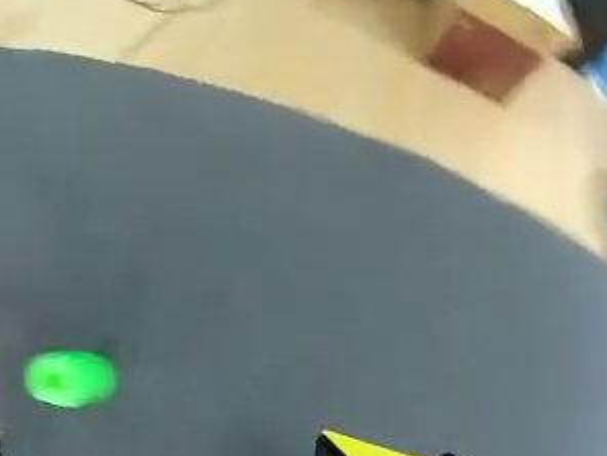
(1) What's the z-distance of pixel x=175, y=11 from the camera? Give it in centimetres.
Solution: Approx. 119.0 centimetres
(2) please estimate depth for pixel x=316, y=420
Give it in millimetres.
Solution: Approx. 226 millimetres
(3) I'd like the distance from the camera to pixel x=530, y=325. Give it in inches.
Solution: Approx. 10.5 inches
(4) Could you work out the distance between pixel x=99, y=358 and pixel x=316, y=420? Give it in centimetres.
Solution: Approx. 12.5 centimetres
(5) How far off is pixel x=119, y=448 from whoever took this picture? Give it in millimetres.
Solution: Approx. 201 millimetres
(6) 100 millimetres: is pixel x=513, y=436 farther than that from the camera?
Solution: Yes
